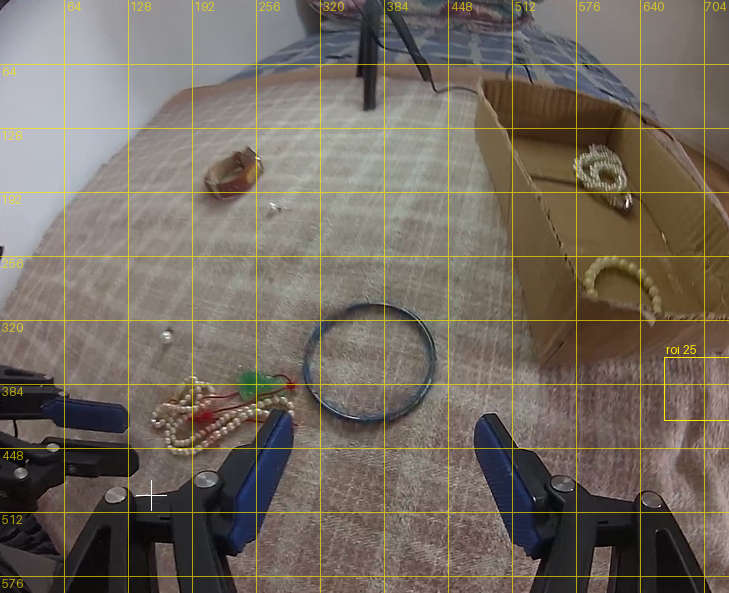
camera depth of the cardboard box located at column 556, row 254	12.4 cm
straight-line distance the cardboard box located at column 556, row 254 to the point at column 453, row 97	34.2 cm
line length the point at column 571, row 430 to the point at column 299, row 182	27.2 cm
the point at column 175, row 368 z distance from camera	18.7 cm
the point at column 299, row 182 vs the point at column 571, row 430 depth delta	14.1 cm
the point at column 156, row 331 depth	20.6 cm
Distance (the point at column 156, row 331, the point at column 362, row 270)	15.5 cm
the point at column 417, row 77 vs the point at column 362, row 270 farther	the point at column 417, row 77
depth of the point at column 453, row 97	36.5 cm
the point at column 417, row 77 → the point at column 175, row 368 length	48.5 cm
